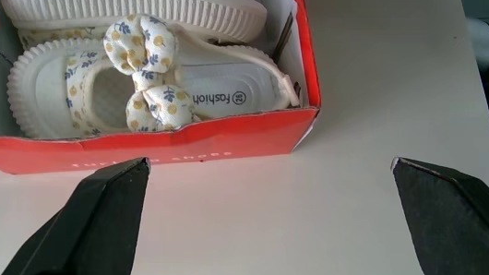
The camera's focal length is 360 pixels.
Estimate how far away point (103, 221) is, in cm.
7.0
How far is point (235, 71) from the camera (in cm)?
24.5
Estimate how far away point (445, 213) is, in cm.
7.8
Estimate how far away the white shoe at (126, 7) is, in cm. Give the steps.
Physical span ≈ 16.0 cm
Edges: (4, 8), (262, 6)
Span in pixels = √((262 - 4)² + (8 - 6)²) = 258 px
Distance from the camera = focal length × physical span / span in pixels = 360 × 16.0 / 258 = 22.3 cm
